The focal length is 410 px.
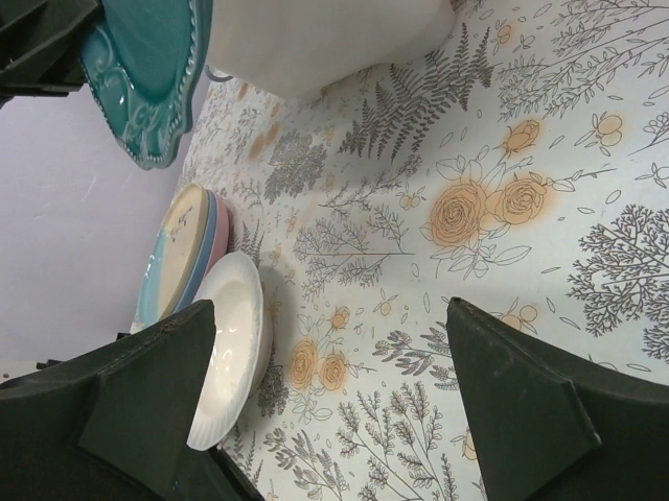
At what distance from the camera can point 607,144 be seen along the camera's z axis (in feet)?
0.625

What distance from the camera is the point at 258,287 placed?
0.344 m

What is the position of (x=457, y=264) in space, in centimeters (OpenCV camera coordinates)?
(7.1, 0.6, 23.9)

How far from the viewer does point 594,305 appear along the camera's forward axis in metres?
0.176

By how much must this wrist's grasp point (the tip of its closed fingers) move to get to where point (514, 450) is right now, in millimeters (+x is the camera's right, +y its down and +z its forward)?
(42, 26, -56)

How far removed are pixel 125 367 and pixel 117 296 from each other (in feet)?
2.802

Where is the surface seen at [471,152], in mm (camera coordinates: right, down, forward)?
(85, -64, 254)

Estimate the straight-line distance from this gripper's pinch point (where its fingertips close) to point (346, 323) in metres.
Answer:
0.156

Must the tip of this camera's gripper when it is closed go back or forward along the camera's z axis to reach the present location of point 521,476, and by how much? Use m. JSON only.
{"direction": "back", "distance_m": 0.059}

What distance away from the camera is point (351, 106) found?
0.383m

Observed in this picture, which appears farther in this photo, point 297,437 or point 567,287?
point 297,437

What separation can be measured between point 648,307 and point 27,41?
0.364 metres

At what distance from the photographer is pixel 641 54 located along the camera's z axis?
190 millimetres

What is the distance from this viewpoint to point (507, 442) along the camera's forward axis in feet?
0.317

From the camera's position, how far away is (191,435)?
38.6 cm

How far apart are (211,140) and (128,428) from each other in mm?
718

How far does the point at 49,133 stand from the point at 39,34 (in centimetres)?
60.8

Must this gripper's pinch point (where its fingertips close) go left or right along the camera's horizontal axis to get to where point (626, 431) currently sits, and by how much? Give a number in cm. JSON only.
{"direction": "right", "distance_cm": 4.3}

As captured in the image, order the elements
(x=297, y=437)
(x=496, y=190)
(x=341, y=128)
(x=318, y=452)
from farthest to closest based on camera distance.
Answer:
(x=341, y=128), (x=297, y=437), (x=318, y=452), (x=496, y=190)

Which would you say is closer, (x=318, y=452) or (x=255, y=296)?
(x=318, y=452)

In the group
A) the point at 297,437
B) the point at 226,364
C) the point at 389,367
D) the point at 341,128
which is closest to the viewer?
the point at 389,367

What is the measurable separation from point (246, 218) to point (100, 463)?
444mm

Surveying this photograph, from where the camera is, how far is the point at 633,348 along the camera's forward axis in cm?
16.1

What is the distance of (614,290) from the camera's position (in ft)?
0.563

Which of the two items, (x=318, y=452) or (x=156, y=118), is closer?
(x=156, y=118)

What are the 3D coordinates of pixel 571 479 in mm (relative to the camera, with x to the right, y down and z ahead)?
(42, 40, 72)

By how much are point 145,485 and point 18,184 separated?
840 mm
